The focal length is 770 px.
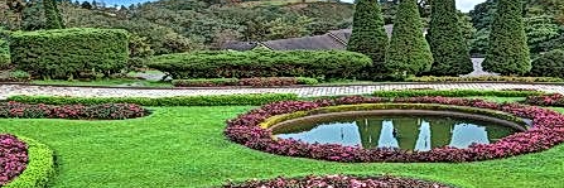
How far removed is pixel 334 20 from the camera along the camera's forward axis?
185ft

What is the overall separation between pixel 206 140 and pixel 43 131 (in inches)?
141

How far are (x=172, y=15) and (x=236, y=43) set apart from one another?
1214 centimetres

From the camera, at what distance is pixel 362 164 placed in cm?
1231

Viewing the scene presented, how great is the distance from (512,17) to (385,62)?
15.1ft

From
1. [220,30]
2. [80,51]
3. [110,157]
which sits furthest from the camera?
[220,30]

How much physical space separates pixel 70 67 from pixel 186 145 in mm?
12033

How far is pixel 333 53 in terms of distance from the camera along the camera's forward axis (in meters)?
24.9

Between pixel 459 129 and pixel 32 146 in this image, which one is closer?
pixel 32 146

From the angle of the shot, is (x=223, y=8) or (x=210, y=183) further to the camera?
(x=223, y=8)

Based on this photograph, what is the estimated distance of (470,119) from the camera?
56.1 ft

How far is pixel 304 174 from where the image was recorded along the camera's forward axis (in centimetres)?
1153

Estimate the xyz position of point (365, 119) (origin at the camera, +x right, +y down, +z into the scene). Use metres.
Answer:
(1.93, 0.58, 17.67)

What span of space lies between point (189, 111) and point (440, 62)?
37.4ft

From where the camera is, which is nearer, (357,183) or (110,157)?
(357,183)

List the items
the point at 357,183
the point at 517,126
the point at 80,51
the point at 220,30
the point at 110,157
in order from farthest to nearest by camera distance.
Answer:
the point at 220,30, the point at 80,51, the point at 517,126, the point at 110,157, the point at 357,183

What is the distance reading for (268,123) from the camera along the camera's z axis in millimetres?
16262

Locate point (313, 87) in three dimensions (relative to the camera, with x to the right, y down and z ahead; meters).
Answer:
(0.91, -0.18, 21.97)

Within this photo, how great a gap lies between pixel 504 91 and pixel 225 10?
39.8 meters

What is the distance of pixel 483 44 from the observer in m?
43.9

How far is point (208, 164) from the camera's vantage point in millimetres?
12324

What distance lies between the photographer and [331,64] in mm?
24489

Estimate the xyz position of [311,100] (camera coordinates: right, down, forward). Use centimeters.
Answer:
(71, 15, 1868)
